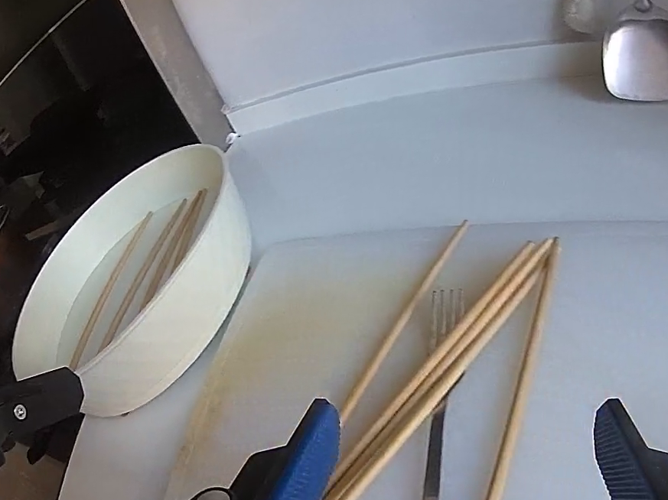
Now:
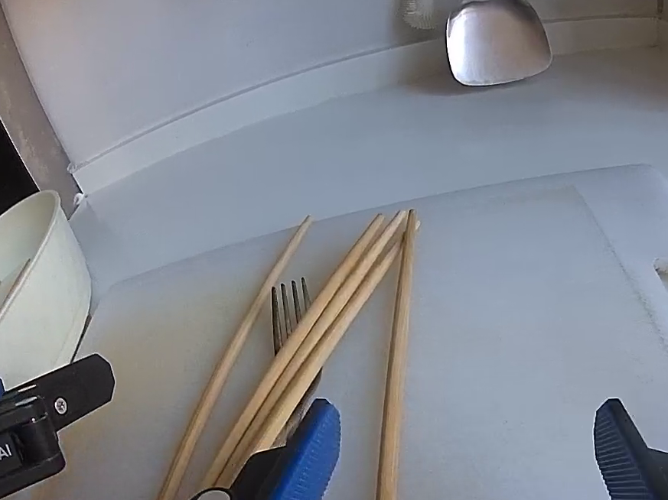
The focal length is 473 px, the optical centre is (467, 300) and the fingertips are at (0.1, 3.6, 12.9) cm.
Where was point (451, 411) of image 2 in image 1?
[559, 422]
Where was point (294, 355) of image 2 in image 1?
[446, 353]
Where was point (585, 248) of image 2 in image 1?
out of view
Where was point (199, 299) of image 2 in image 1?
[362, 279]
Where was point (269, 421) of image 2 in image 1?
[421, 407]
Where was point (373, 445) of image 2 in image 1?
[496, 436]
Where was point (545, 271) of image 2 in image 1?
[654, 318]
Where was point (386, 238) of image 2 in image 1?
[532, 262]
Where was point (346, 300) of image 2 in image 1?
[493, 313]
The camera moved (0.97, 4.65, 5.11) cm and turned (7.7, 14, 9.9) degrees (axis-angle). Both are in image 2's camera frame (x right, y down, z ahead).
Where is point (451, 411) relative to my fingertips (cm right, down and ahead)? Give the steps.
Match in image 1: (559, 422)
Lens distortion: small
With the camera's turn undone = (559, 422) rotated by (-7.7, -14, -9.9) degrees = (470, 481)
Disparity in y = 481 - 411 = 70 px
Pixels from centre = 481 - 300 = 181 px
Depth = (focal length * move down - pixels from centre * move ahead) / disparity = (473 * 4.65 - 181 * 5.11) / 70 = (2199.45 - 924.91) / 70 = 1274.54 / 70 = 18.2 cm
Right of the camera = (x - centre x) * depth / focal length = (451 - 467) * 18.2 / 473 = -0.6 cm
Down from the camera = (y - centre y) * depth / focal length = (411 - 300) * 18.2 / 473 = 4.3 cm
Offset = (right, down, depth) - fingertips = (-0.6, 4.3, 18.2) - (0.1, 3.6, 12.9) = (-0.7, 0.7, 5.3) cm
Would closing now pinch that exact spot? no
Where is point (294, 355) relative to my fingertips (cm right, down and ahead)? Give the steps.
Match in image 1: (446, 353)
Lens distortion: small
With the camera's turn undone = (446, 353) rotated by (-7.7, -14, -9.9) degrees = (341, 436)
Disparity in y = 436 - 355 = 81 px
Pixels from centre = 436 - 300 = 136 px
Depth = (focal length * move down - pixels from centre * move ahead) / disparity = (473 * 4.65 - 136 * 5.11) / 81 = (2199.45 - 694.96) / 81 = 1504.49 / 81 = 18.6 cm
Right of the camera ~ -7.2 cm
Down from the camera ~ 2.3 cm
Offset = (right, down, depth) - fingertips = (-7.2, 2.3, 18.6) - (0.1, 3.6, 12.9) = (-7.3, -1.3, 5.7) cm
Would closing now pinch that exact spot? no
